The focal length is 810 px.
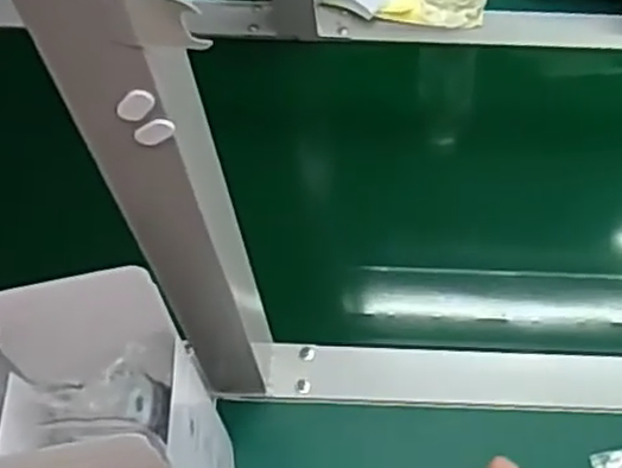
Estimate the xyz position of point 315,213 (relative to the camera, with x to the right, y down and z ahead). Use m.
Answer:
(0.007, -0.026, 1.000)

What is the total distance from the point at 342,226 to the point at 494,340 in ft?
1.48

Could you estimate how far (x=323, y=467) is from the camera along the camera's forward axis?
1.868ft

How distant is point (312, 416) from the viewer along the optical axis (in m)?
0.58

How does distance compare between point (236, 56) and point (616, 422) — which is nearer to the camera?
point (616, 422)

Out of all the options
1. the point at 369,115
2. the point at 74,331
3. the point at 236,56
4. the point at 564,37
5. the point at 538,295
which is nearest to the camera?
the point at 74,331

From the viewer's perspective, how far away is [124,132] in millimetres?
325

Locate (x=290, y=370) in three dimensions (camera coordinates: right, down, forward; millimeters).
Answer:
(-13, 96, 586)

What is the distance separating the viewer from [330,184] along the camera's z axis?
1002mm

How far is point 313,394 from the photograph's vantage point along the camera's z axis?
0.58 meters

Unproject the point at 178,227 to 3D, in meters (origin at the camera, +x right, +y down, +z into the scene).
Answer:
(-0.061, -0.003, 0.390)

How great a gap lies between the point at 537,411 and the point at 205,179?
1.030 ft

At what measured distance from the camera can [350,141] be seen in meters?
0.99

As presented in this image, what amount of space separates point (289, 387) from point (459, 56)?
0.40 m

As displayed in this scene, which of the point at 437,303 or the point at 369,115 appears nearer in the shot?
the point at 437,303

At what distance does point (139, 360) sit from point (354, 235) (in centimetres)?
65.6

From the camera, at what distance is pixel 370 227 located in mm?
1055

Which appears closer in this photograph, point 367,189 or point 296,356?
point 296,356

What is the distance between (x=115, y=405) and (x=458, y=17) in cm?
50.0

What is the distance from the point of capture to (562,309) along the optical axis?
0.60m

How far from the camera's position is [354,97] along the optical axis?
0.95 meters

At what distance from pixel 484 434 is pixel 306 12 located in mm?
390

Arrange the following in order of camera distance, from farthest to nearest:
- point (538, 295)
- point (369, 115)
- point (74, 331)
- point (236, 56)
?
point (369, 115)
point (236, 56)
point (538, 295)
point (74, 331)
